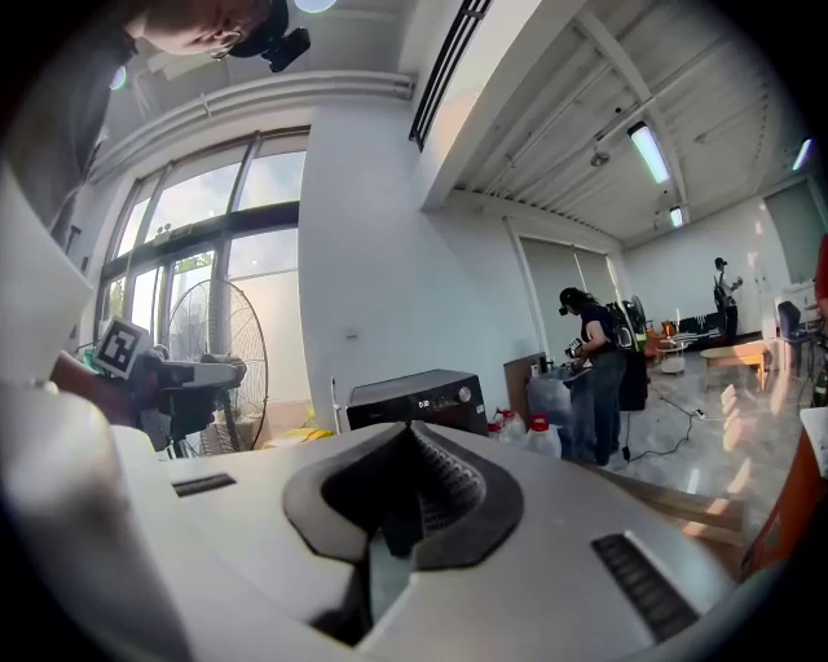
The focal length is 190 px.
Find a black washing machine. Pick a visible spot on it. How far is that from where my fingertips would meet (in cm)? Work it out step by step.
Where the fingertips would meet: at (402, 418), depth ≈ 10.7 cm
Black washing machine: at (410, 402), depth ≈ 76.4 cm
Ahead = object depth − fingertip depth = 76.4 − 10.7 = 65.7 cm
Right of the fingertips ≈ -0.8 cm
Down from the fingertips ≈ 25.7 cm
Straight-line distance = √(ahead² + right² + down²) = √(65.7² + (-0.8)² + 25.7²) = 70.6 cm
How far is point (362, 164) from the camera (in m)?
1.74
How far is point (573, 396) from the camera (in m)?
1.32
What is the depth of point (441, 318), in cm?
170.0
